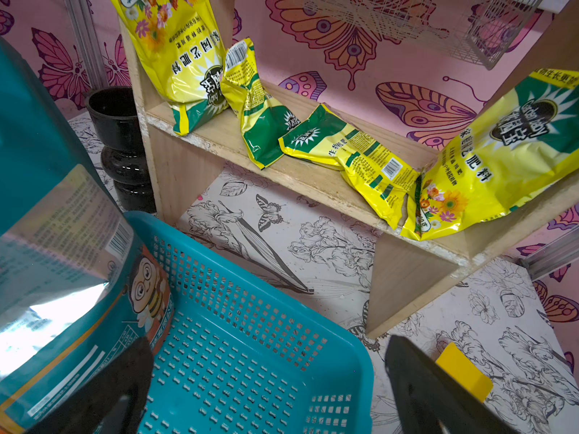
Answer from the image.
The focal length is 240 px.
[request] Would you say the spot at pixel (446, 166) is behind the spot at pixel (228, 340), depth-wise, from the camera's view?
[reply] no
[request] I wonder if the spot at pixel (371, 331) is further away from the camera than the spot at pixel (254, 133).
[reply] yes
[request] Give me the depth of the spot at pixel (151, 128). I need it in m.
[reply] 0.288 m
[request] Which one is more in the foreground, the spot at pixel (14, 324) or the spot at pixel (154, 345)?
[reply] the spot at pixel (14, 324)
